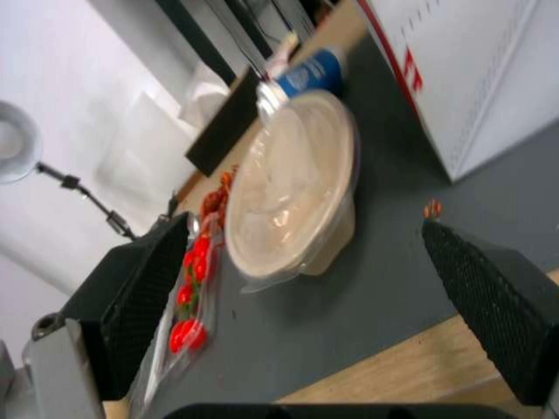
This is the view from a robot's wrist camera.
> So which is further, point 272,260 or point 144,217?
point 144,217
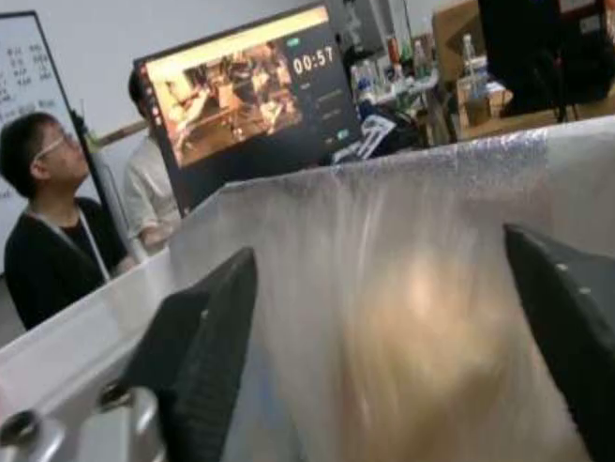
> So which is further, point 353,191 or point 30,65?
point 30,65
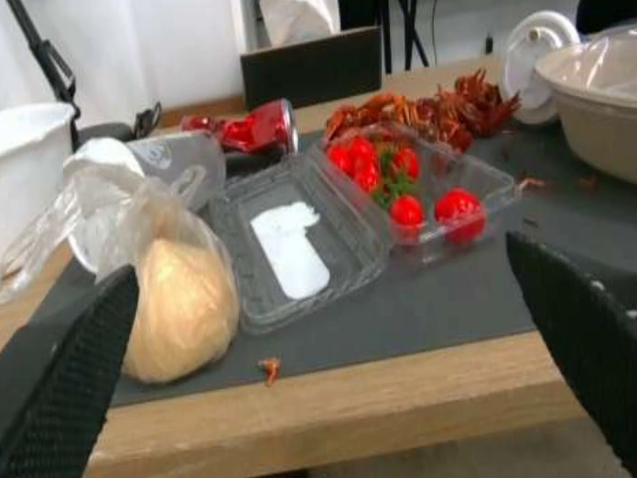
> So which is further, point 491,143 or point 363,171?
point 491,143
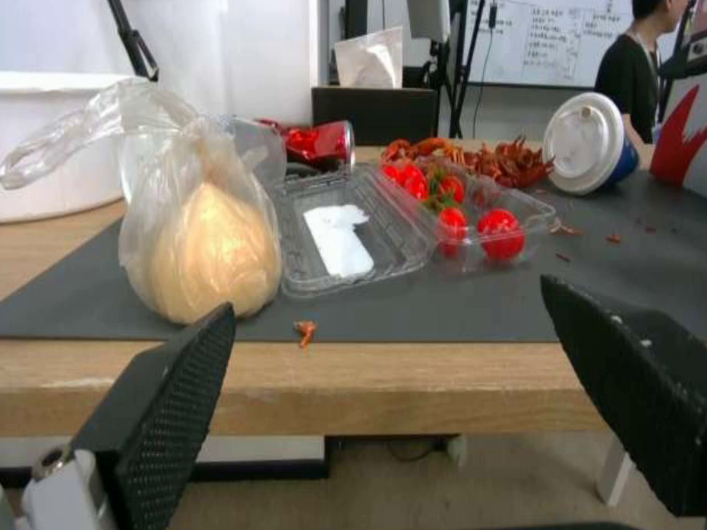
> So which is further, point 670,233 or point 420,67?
point 420,67
